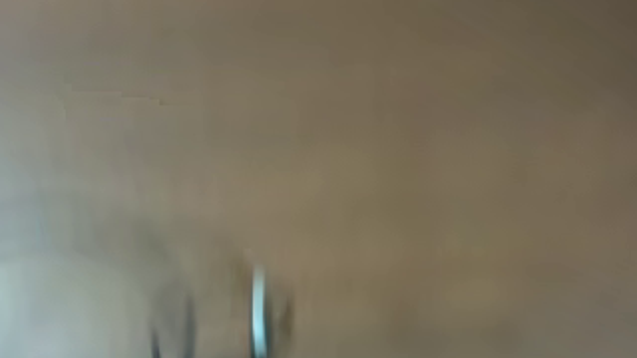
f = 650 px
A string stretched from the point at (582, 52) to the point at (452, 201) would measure 11 cm.
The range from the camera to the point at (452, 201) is 34 cm.
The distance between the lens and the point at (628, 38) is 35 cm.
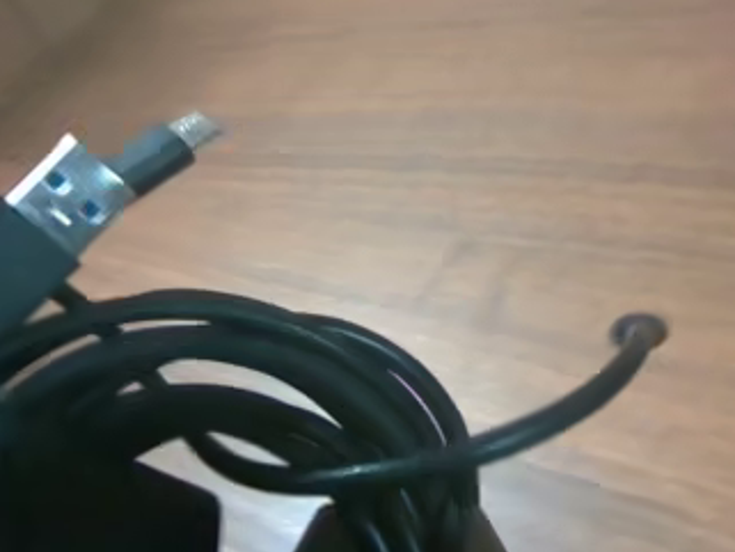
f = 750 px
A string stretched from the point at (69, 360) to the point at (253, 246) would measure 36 cm.
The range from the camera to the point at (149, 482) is 10 cm.
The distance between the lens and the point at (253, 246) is 46 cm.
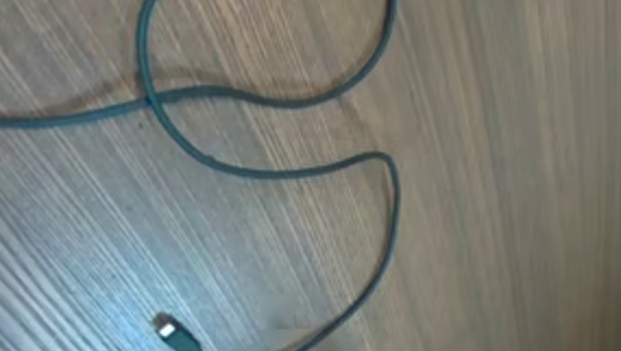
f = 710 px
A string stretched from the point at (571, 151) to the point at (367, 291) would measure 22 cm.
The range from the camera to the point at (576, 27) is 50 cm.
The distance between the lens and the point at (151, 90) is 33 cm.
